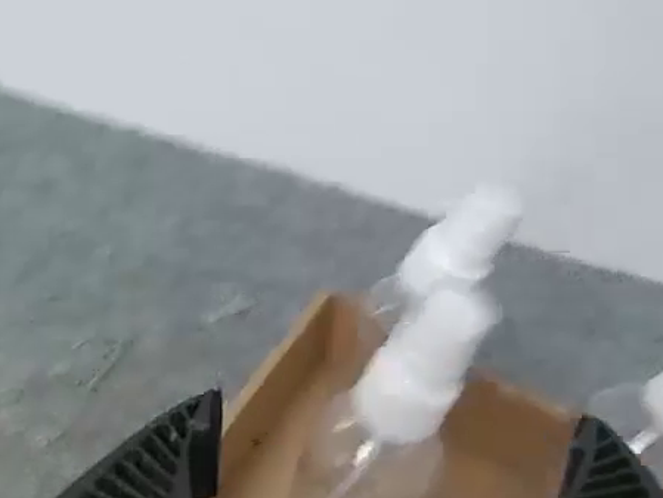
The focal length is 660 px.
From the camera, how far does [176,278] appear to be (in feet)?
1.31

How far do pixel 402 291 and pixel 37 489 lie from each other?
0.19 m

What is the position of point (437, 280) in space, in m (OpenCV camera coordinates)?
(0.040, 0.012, 0.254)

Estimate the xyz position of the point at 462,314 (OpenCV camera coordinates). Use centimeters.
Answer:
(4.2, 2.1, 21.5)

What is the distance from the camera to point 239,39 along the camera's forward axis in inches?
17.82

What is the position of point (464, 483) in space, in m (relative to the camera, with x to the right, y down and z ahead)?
(0.069, 0.122, 0.345)

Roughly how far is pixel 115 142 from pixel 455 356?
1.121ft

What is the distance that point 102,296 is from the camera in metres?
0.38

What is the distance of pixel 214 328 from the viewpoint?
1.247ft

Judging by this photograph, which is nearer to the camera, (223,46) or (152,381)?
(152,381)

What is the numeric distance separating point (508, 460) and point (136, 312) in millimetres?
219

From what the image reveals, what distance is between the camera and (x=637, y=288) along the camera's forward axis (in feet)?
1.54

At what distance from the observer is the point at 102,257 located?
1.312 ft

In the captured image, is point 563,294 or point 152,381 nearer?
point 152,381

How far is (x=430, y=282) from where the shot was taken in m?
0.26

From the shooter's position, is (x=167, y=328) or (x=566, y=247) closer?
(x=167, y=328)

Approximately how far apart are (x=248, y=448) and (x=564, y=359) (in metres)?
0.21

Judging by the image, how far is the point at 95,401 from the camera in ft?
1.09

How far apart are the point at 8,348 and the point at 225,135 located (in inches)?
9.20

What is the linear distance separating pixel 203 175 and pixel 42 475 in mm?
235

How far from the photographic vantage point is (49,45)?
48.4 cm
